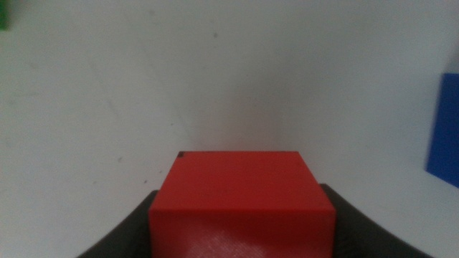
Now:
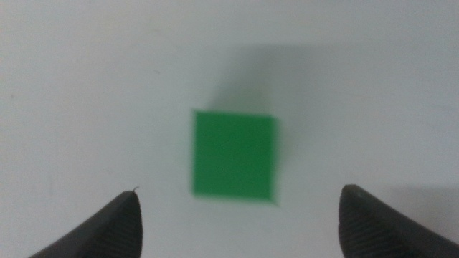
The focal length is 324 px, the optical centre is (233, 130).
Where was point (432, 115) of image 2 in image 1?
out of view
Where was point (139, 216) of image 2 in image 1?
on the gripper
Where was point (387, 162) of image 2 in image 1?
out of view
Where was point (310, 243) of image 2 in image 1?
[93, 122]
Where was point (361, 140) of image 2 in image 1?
out of view
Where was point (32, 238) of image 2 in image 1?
out of view
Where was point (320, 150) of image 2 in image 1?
out of view
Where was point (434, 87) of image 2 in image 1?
out of view
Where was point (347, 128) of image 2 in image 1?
out of view
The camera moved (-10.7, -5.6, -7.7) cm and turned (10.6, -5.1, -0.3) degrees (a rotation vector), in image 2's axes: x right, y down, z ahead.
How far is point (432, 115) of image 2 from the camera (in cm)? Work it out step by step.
In image 1: out of view, so can't triangulate
Depth by eye ≈ 22.8 cm
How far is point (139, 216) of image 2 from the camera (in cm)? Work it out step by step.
In image 1: it moves with the camera, so can't triangulate
Depth by eye ≈ 11.6 cm
